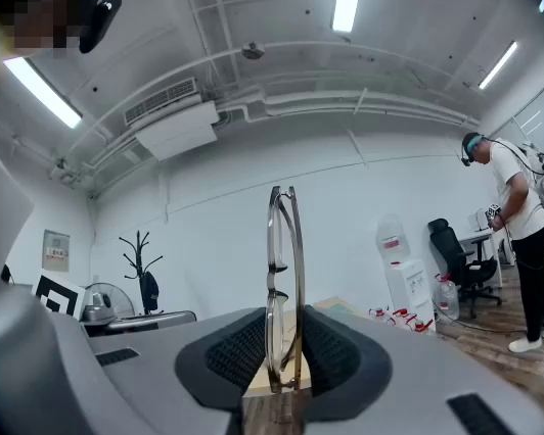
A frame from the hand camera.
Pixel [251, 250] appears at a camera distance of 187 centimetres.
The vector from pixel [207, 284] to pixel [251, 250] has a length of 72 centimetres.
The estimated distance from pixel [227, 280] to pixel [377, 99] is 353 centimetres.
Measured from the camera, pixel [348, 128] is 239 centimetres away.
